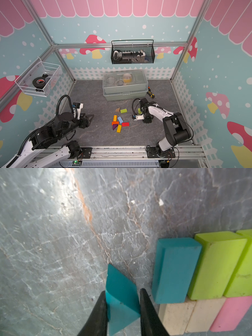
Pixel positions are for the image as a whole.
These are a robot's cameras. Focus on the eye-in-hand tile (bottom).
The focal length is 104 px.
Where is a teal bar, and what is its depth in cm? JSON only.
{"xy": [175, 270], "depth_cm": 8.5}
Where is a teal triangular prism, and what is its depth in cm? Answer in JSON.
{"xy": [120, 300], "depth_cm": 8.1}
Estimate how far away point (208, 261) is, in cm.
8.3
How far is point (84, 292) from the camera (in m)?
0.115
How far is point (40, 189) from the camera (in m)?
0.072
